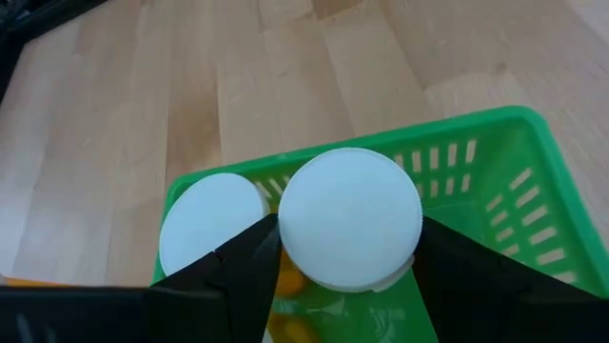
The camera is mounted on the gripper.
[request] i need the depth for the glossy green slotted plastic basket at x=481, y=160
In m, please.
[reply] 0.129
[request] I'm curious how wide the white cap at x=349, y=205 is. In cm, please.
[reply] 4.4
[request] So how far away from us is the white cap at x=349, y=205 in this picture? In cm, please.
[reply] 9.8
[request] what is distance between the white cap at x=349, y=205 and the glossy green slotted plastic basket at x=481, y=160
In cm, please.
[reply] 6.9
